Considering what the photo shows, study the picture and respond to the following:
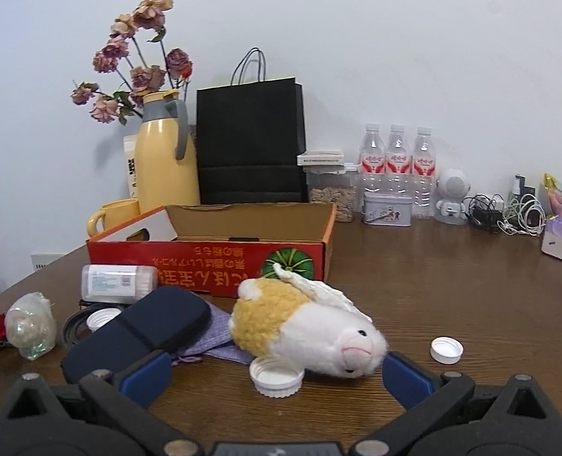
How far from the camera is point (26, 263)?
118.0cm

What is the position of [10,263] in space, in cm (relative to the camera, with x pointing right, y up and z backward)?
(-136.9, -11.5, -121.8)

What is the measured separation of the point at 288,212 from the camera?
22.03 inches

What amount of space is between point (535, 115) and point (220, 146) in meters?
0.84

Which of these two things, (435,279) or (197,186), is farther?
(197,186)

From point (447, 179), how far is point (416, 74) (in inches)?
10.90

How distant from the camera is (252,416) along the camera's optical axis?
19.7 cm

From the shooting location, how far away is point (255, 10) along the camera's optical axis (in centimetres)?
73.4

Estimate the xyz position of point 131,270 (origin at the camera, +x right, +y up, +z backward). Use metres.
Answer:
(-0.160, -0.041, -0.320)

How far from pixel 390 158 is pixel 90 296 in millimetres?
670

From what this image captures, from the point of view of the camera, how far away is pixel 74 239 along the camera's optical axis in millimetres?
1065

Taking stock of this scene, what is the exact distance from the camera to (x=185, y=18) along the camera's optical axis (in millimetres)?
773

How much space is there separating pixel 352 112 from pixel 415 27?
0.990ft

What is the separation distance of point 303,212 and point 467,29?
68.1cm

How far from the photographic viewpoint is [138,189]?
2.170ft

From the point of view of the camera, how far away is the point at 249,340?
22.2 centimetres

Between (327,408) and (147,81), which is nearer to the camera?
(327,408)

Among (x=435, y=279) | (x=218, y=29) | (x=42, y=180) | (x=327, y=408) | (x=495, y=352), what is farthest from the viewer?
(x=42, y=180)

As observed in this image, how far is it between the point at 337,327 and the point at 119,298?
0.23 meters

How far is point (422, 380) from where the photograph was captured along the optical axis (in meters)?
0.09

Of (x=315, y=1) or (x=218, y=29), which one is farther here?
(x=218, y=29)

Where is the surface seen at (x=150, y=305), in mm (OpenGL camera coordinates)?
(-117, -67, -270)

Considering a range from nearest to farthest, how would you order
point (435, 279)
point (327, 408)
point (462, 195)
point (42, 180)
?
point (327, 408) < point (435, 279) < point (462, 195) < point (42, 180)
